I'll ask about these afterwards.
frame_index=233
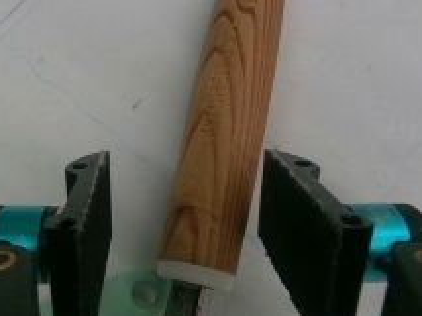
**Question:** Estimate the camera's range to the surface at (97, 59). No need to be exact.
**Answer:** The surface at (97, 59) has a depth from the camera of 14 centimetres.

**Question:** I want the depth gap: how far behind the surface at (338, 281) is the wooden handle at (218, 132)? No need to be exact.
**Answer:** The camera's distance to the wooden handle at (218, 132) is greater than its distance to the surface at (338, 281) by 4 centimetres.

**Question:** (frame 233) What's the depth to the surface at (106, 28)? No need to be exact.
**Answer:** The distance between the lens and the surface at (106, 28) is 14 centimetres.

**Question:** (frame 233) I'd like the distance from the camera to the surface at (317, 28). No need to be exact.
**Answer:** Seen from the camera, the surface at (317, 28) lies at a depth of 15 centimetres.

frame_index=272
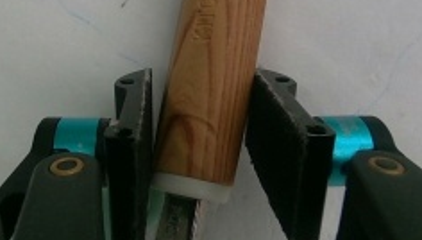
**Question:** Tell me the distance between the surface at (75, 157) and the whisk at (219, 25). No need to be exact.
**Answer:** Measured in 3D, the distance from the surface at (75, 157) to the whisk at (219, 25) is 5 centimetres.

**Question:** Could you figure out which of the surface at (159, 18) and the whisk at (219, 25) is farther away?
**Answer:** In terms of distance to the camera, between the surface at (159, 18) and the whisk at (219, 25) the larger belongs to the surface at (159, 18).

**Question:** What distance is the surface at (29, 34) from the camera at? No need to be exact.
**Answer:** The distance from the camera to the surface at (29, 34) is 11 centimetres.

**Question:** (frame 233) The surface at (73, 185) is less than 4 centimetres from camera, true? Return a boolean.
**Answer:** False

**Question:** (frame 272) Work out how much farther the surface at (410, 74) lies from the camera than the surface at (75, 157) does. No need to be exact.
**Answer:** The front-to-back separation from the surface at (75, 157) back to the surface at (410, 74) is 5 centimetres.

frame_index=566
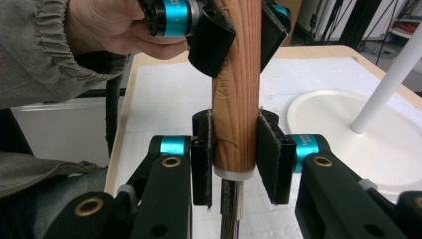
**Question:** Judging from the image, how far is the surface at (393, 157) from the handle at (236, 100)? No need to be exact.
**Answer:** The direct distance between the surface at (393, 157) and the handle at (236, 100) works out to 31 centimetres.

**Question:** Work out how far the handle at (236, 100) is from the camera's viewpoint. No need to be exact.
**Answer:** From the lens, the handle at (236, 100) is about 8 centimetres away.

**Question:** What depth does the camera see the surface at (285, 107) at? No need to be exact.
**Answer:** The camera depth at the surface at (285, 107) is 37 centimetres.

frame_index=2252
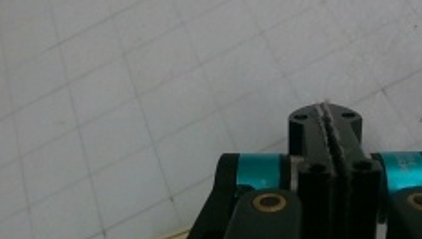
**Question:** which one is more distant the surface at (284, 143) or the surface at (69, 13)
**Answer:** Of the surface at (284, 143) and the surface at (69, 13), the one farther from the camera is the surface at (69, 13).

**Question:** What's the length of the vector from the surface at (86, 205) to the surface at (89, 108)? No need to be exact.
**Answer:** distance from the surface at (86, 205) to the surface at (89, 108) is roughly 3 centimetres

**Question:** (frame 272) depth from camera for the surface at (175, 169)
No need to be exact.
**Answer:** The estimated depth of the surface at (175, 169) from the camera is 9 centimetres.

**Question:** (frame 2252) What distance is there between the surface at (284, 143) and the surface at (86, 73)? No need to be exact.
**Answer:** A straight line from the surface at (284, 143) to the surface at (86, 73) would be 8 centimetres long.

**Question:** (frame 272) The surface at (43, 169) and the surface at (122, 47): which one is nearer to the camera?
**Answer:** Of the surface at (43, 169) and the surface at (122, 47), the shallower in depth is the surface at (43, 169).

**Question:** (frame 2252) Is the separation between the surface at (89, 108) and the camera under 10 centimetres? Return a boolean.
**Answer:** False

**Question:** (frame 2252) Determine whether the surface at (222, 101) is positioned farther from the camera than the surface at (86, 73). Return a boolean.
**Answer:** False

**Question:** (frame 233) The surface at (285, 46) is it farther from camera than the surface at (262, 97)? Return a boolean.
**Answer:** True

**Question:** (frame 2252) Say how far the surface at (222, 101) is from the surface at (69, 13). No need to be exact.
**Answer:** The surface at (222, 101) and the surface at (69, 13) are 8 centimetres apart.

